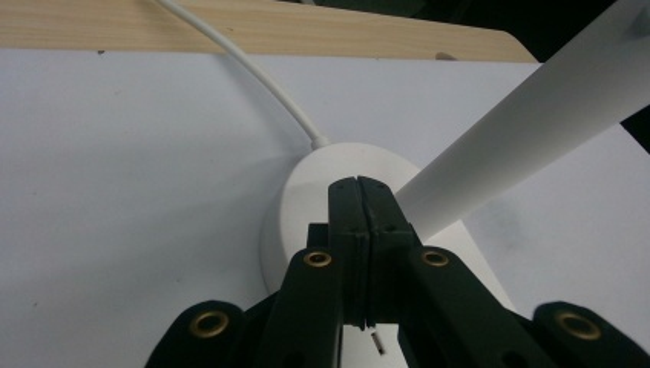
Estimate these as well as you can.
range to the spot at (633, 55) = 7 centimeters.
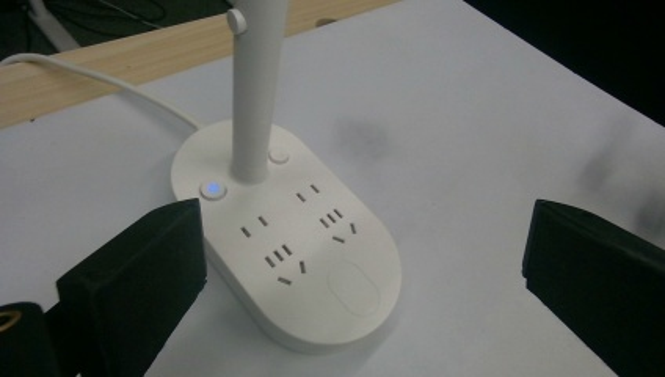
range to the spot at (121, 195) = 23 centimeters.
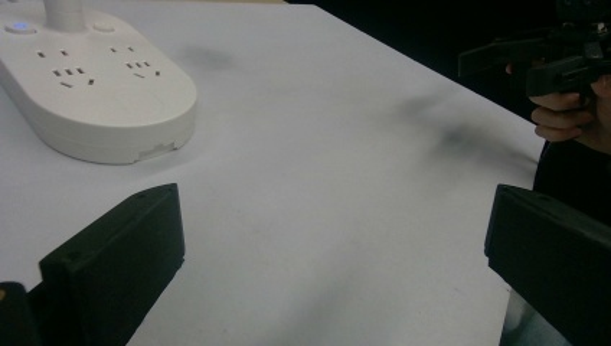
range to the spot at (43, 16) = 23 centimeters.
